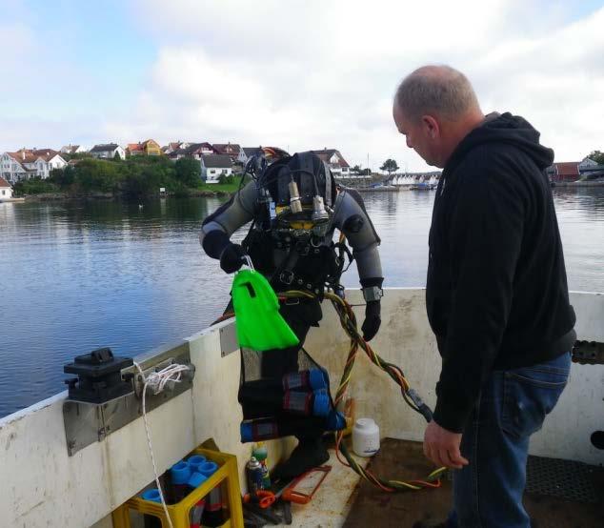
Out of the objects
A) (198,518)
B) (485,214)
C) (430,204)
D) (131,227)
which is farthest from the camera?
(430,204)

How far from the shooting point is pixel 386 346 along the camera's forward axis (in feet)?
10.2

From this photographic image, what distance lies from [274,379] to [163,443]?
0.57 metres

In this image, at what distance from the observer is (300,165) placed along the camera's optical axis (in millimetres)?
2707

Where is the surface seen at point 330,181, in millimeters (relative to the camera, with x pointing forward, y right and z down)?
(2764, 144, -423)

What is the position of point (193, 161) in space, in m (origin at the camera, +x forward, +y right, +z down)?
(74.12, -14.90, -14.11)

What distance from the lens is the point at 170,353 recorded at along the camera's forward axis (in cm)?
206

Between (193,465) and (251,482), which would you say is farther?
(251,482)

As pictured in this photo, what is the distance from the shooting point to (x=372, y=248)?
9.69ft

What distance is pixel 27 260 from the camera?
17234 mm

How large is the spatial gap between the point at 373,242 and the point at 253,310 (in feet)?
3.35

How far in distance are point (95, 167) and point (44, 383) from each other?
69.1 metres

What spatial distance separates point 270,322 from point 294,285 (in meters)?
0.57

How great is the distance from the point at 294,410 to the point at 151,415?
63cm

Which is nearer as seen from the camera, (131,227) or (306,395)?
(306,395)

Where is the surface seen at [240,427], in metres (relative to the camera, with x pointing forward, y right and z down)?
(2.37, -0.27, 0.72)

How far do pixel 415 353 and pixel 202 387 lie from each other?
1.34 m

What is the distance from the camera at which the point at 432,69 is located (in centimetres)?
141

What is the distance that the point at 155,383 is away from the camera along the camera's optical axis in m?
1.91

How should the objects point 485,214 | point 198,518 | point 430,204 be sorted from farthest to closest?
point 430,204 > point 198,518 > point 485,214

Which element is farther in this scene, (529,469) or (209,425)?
(529,469)

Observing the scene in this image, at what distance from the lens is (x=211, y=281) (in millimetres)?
13633

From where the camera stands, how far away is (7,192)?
68.9 metres
